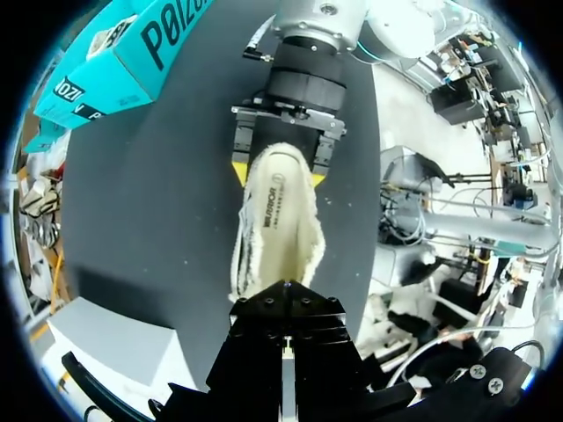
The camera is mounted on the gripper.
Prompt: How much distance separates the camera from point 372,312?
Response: Its depth is about 1.270 metres.

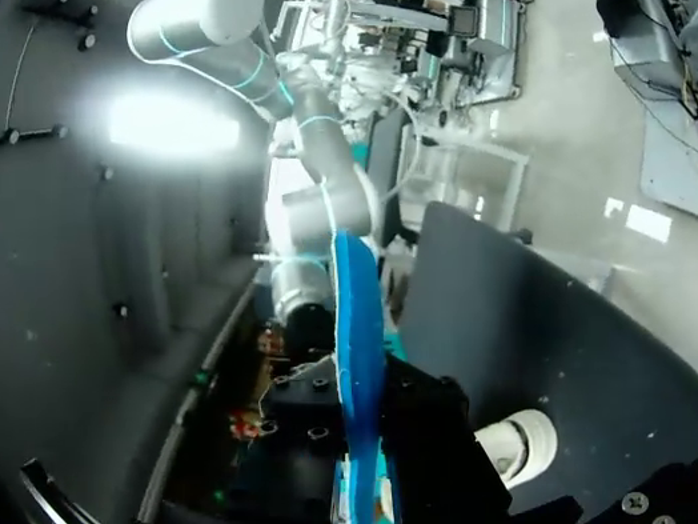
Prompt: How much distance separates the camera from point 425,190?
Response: Its depth is about 2.662 metres.

